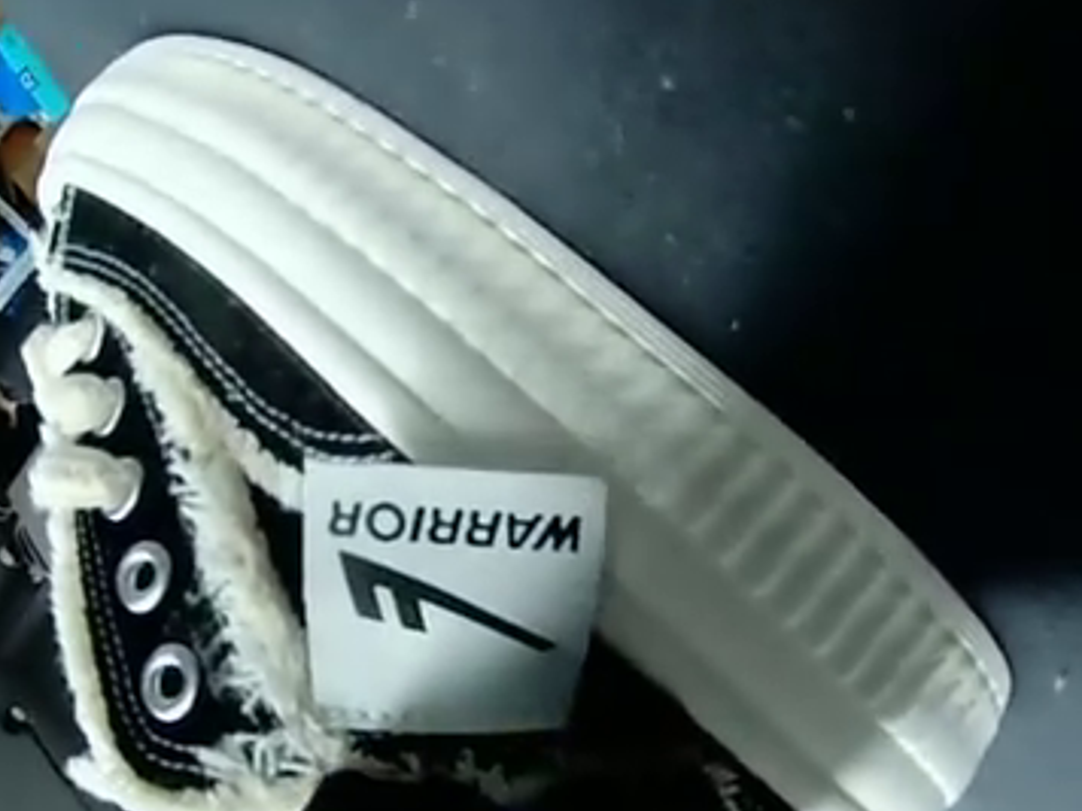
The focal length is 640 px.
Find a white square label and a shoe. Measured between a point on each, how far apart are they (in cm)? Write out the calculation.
White square label: at (448, 578), depth ~ 7.8 cm
Shoe: at (278, 280), depth ~ 8.4 cm
Gap in the image plane ~ 4.7 cm
Depth gap = 8.4 - 7.8 = 0.6 cm
Distance = sqrt(gap in the image plane**2 + depth gap**2) = sqrt(4.7**2 + 0.6**2) = 4.7 cm
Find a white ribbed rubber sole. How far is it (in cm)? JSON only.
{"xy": [764, 593], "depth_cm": 7.4}
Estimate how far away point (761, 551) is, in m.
0.074
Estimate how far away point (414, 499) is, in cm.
7.8
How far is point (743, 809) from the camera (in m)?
0.073
